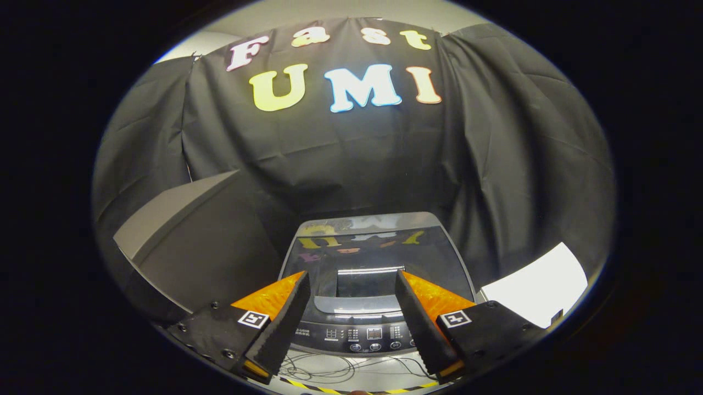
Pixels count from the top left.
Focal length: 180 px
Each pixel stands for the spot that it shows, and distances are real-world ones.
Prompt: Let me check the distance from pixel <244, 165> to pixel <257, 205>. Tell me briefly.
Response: Taking depth into account, pixel <244, 165> and pixel <257, 205> are 262mm apart.

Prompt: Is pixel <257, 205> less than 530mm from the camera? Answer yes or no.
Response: no

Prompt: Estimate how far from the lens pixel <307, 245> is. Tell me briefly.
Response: The distance from the camera to pixel <307, 245> is 394mm.

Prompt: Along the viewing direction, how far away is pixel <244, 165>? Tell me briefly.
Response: The distance between the lens and pixel <244, 165> is 786mm.

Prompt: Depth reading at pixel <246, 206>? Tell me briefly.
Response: Looking through the camera, pixel <246, 206> is about 345mm away.

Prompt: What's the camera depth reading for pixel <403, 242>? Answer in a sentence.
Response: Relative to the camera, pixel <403, 242> sits at a depth of 371mm.

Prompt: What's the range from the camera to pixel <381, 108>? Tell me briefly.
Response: The range from the camera to pixel <381, 108> is 765mm.

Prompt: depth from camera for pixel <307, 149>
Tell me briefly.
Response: Pixel <307, 149> is at a depth of 811mm.

